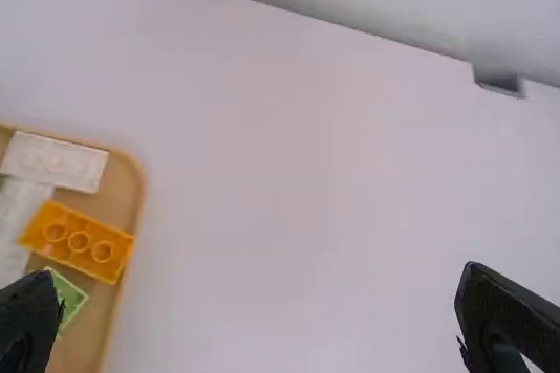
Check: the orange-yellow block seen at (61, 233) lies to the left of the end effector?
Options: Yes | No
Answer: Yes
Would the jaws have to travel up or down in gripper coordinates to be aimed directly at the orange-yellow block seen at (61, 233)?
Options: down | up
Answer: down
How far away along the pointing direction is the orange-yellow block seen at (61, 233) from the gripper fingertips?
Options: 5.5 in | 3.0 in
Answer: 5.5 in
